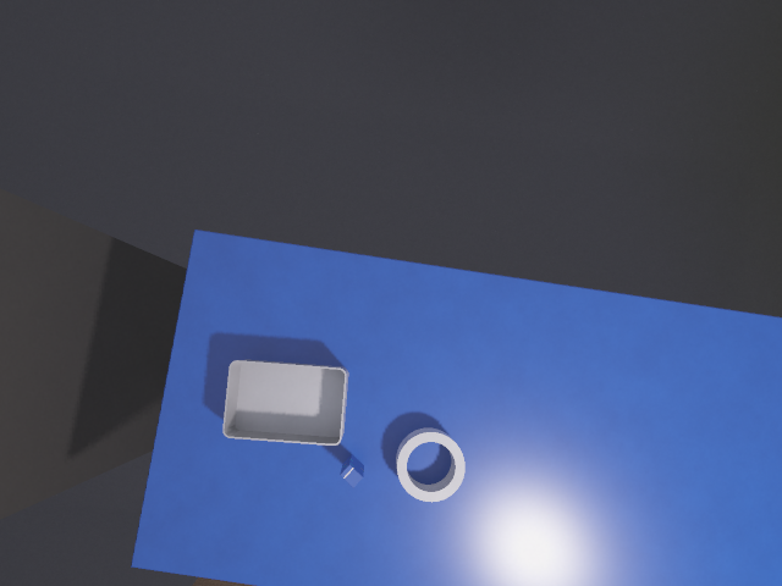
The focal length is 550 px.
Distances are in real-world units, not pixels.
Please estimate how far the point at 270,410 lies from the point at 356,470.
Around 7.2 inches.
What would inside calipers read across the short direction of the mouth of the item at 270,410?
Around 4.4 inches.
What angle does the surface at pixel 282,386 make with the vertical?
Around 90°.
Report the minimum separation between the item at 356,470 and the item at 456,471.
Around 2.0 inches.
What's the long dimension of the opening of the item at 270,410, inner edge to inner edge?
Around 6.9 inches.
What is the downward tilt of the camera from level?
Around 84°.
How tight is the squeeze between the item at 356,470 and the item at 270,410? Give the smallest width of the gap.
Around 1.3 inches.
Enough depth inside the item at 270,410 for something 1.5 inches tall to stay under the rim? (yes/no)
Yes.
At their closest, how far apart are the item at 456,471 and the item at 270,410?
Around 3.6 inches.
